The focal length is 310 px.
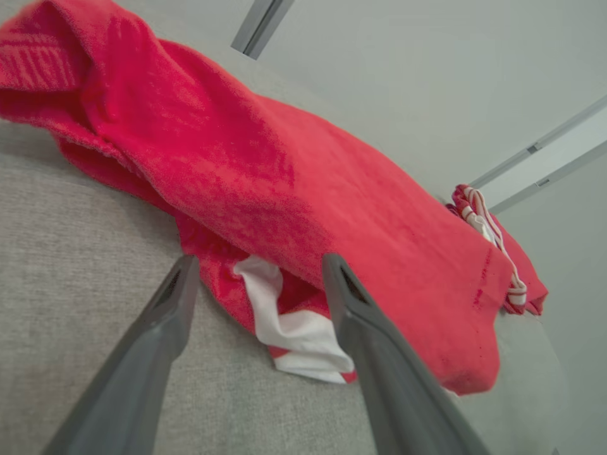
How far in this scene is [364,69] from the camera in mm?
765

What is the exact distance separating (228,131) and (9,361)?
0.113 m

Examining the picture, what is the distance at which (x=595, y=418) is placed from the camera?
870 millimetres

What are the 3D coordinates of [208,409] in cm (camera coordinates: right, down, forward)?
(-3.9, 7.5, 12.1)

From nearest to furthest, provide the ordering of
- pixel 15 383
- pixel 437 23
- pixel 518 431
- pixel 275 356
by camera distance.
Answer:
1. pixel 15 383
2. pixel 275 356
3. pixel 518 431
4. pixel 437 23

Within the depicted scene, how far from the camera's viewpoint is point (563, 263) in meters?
1.032

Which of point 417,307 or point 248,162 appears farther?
point 417,307

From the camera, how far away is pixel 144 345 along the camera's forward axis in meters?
0.066

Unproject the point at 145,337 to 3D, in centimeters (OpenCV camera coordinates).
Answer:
(-3.7, 2.6, 6.8)

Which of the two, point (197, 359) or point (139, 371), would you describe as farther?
point (197, 359)

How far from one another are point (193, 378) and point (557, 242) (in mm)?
1269

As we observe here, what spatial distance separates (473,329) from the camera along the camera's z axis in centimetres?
16.6

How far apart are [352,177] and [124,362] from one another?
4.97 inches

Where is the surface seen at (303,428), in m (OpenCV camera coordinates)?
(0.000, 0.097, 0.146)

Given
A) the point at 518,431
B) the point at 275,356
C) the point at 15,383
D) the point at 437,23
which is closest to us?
the point at 15,383

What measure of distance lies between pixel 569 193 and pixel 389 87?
72.3cm

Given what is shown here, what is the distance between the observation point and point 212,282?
5.41 inches

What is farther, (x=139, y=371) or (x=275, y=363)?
(x=275, y=363)

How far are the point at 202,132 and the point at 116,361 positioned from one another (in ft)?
0.311

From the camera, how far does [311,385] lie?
159 millimetres

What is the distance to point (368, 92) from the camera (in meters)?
0.824

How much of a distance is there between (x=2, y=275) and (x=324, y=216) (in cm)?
12.0

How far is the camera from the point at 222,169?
124 mm
